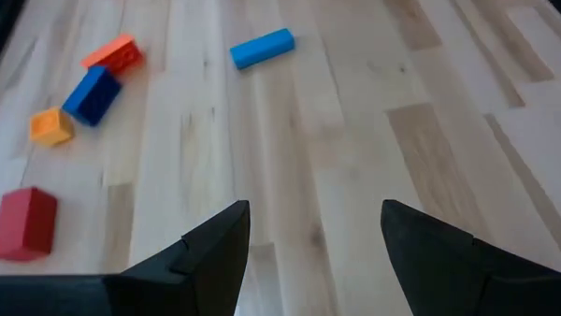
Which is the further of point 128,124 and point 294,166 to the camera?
point 128,124

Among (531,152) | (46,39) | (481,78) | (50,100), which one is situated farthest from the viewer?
(46,39)

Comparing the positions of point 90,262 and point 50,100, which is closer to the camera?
point 90,262

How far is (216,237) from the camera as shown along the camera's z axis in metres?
0.07

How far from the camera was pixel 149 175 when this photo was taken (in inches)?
12.19

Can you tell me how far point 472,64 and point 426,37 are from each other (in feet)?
0.20

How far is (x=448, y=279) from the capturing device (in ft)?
0.22

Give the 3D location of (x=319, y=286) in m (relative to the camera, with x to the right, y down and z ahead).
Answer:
(0.031, 0.103, 0.238)

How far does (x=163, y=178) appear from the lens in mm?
306

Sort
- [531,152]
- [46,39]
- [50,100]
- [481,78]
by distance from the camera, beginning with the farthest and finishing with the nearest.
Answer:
[46,39] → [50,100] → [481,78] → [531,152]

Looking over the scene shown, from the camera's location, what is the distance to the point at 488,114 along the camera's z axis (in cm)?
29.3

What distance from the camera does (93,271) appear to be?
0.27m

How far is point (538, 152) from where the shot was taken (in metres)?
0.27

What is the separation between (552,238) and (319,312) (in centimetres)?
19.3

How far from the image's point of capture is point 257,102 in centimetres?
33.8

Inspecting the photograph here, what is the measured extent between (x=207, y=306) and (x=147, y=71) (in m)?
0.38

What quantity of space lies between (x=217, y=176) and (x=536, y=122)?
31.2 cm

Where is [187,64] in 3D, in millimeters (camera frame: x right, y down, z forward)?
(-116, -117, 382)

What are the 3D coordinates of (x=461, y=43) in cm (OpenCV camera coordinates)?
(20.7, -13.1, 34.2)

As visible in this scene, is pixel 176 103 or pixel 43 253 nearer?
pixel 43 253

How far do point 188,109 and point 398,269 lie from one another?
30.2 cm

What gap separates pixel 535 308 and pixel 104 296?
6.3 cm

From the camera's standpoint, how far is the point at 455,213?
25.1cm
